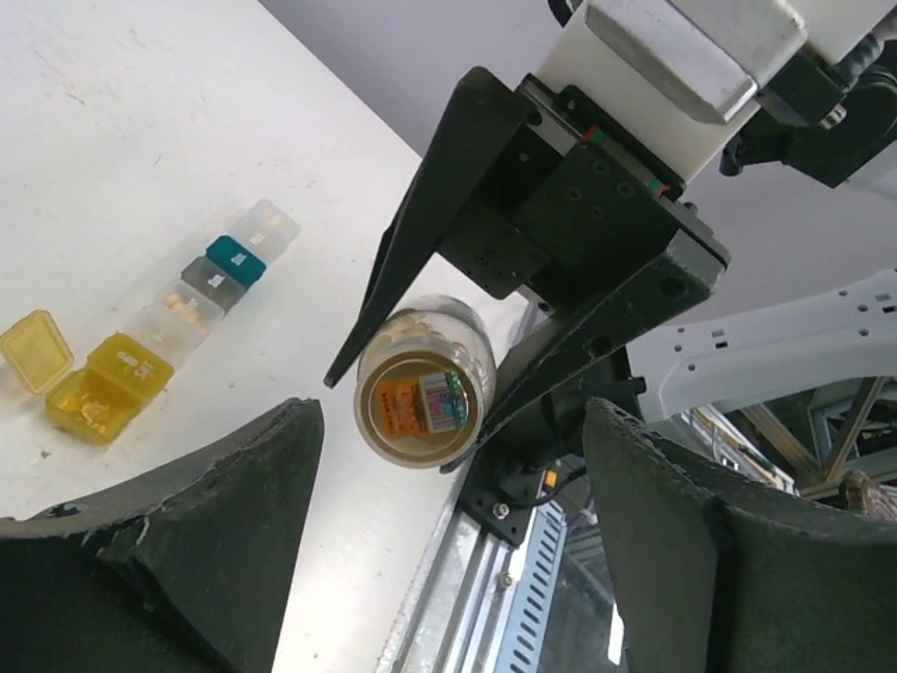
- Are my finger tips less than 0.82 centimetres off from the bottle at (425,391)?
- No.
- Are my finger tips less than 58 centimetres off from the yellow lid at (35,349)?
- Yes.
